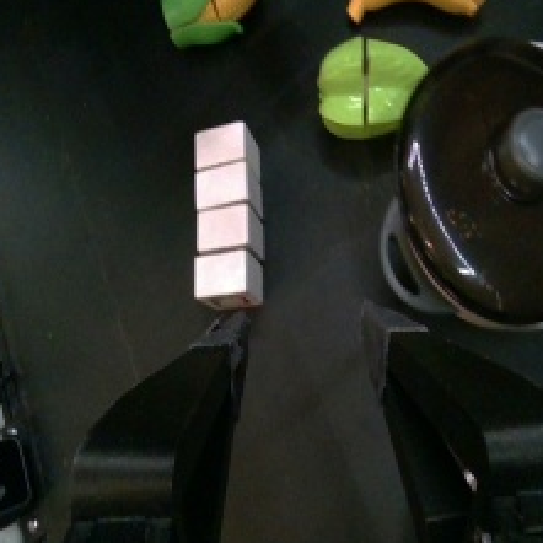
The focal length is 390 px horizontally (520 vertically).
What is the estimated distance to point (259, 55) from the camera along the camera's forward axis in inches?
12.30

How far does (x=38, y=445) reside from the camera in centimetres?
29.6

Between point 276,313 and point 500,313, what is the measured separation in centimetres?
13.8

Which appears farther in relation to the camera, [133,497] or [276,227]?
[276,227]

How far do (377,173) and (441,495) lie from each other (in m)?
0.191

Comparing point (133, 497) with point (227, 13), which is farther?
point (227, 13)

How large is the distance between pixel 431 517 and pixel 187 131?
27.8 centimetres

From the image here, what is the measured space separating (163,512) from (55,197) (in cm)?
33.1

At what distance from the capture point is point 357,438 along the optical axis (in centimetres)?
23.4

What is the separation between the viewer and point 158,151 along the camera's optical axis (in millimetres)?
321

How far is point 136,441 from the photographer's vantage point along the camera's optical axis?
0.074m

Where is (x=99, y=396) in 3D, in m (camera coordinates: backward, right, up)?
(-0.290, -0.128, -0.070)

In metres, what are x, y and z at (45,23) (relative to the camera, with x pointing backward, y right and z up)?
(-0.397, -0.228, 0.188)

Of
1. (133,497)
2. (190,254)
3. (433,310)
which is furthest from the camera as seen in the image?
(190,254)

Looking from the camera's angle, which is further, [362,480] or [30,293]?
[30,293]

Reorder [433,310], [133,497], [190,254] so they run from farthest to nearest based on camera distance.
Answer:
[190,254], [433,310], [133,497]

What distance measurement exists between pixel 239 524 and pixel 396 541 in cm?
9.6

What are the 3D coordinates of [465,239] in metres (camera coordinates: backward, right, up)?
(-0.171, 0.088, 0.011)

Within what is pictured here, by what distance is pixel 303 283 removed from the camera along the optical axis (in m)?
0.263

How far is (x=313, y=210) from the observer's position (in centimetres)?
27.2

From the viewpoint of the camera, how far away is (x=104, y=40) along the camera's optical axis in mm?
367

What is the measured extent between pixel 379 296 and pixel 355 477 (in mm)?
86

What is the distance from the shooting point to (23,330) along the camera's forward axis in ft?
1.058
